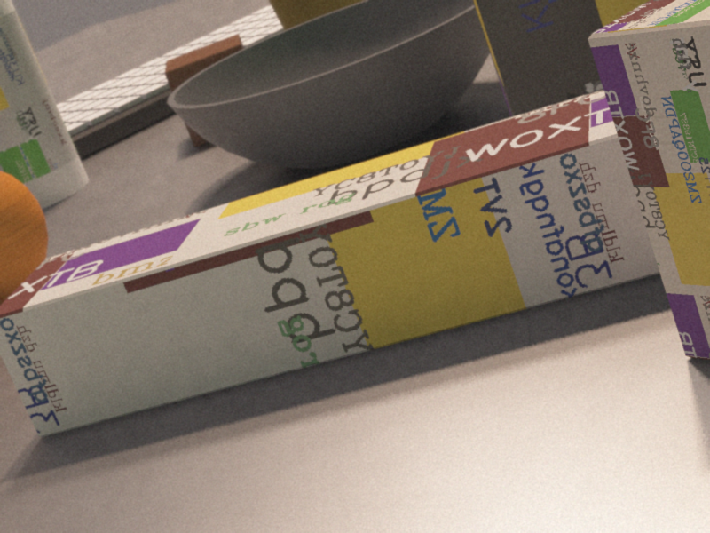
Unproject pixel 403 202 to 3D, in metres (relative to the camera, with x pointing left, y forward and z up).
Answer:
(-0.012, 0.365, 0.016)

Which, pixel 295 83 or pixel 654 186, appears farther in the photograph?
pixel 295 83

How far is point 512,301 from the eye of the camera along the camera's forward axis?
37.1 centimetres

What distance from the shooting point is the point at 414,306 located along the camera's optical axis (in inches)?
14.78

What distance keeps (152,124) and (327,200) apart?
450mm

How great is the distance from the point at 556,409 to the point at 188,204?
324 millimetres

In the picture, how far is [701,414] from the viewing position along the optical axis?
288mm

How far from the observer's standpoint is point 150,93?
0.827m

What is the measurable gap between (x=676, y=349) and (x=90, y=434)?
167 mm

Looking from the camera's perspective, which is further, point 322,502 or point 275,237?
point 275,237

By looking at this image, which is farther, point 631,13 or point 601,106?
point 601,106

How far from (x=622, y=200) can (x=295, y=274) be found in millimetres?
87

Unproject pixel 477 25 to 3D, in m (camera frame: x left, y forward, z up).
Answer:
(-0.047, 0.552, 0.093)

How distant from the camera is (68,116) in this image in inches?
33.37

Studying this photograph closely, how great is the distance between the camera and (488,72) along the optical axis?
64.3 centimetres

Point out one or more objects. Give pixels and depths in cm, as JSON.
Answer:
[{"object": "bowl", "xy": [344, 96], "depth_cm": 53.4}]

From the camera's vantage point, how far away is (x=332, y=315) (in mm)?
380

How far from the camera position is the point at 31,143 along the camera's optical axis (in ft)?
2.311
